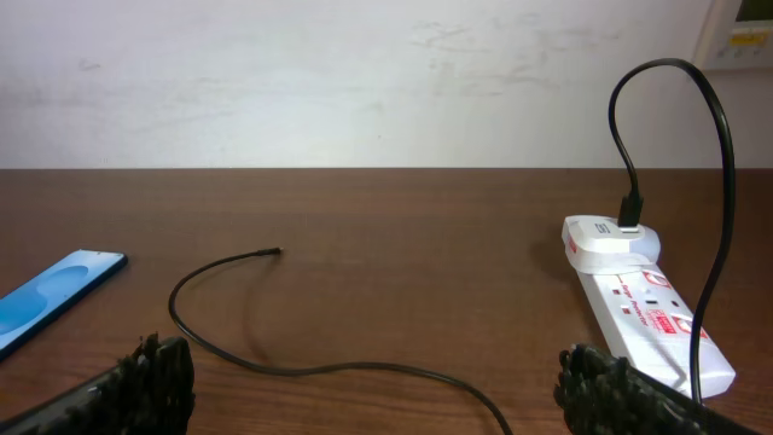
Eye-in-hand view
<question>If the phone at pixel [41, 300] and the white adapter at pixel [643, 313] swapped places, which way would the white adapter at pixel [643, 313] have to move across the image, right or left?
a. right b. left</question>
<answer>b. left</answer>
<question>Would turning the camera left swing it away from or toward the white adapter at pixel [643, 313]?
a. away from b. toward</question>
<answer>a. away from</answer>
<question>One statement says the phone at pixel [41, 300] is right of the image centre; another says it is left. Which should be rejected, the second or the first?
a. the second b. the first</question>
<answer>b. the first</answer>
